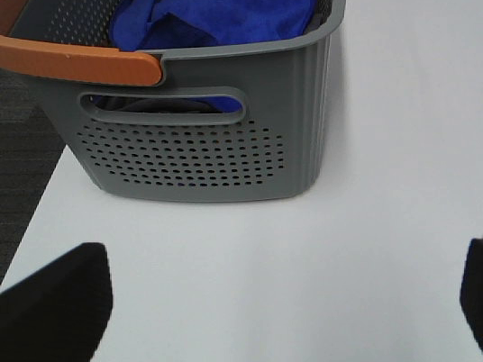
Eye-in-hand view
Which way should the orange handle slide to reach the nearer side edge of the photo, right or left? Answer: left
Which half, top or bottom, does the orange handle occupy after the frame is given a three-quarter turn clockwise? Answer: bottom
